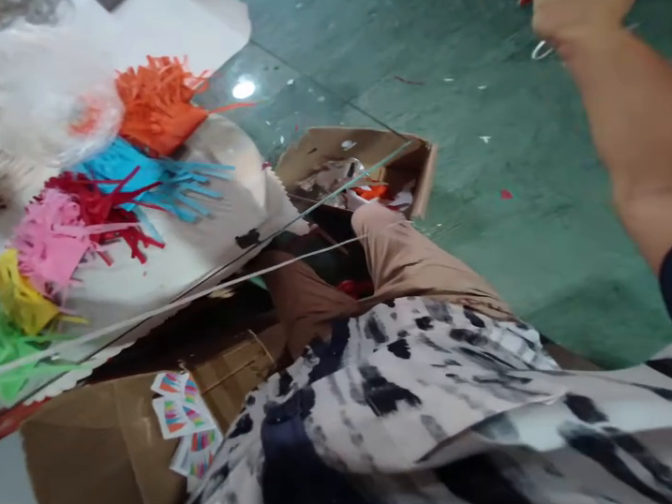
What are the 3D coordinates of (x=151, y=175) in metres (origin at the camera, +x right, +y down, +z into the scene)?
(-0.318, -0.175, 0.445)

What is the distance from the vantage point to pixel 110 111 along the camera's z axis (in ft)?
1.338

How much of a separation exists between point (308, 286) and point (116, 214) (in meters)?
0.437

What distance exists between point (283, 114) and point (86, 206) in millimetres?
1149

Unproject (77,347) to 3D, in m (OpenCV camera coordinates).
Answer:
(-0.465, 0.231, 0.488)

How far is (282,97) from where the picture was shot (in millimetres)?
1284

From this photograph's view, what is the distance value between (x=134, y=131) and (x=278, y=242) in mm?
548

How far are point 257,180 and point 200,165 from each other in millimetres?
103

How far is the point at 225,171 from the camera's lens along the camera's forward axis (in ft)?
1.440

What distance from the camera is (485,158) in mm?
1175

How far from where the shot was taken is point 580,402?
0.170 metres

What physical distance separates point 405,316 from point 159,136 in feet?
1.896

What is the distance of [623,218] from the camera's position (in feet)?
0.914

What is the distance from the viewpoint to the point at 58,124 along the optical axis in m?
0.431

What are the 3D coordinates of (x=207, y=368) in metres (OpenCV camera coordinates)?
(-0.258, 0.306, 0.592)

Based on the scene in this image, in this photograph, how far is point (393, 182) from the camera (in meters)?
1.213

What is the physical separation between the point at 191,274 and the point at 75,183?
32.5 cm

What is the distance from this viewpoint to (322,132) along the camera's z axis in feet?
3.067
